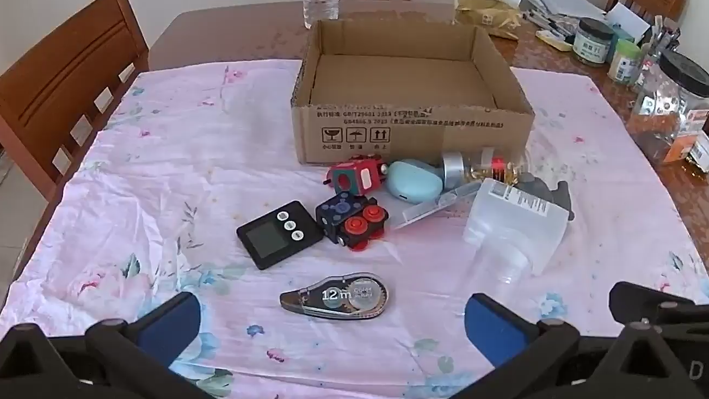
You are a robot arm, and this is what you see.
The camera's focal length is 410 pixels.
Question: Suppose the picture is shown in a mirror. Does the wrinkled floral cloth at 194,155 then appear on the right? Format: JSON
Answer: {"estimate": "yes"}

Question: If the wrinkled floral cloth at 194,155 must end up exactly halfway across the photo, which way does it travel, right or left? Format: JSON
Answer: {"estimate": "right"}

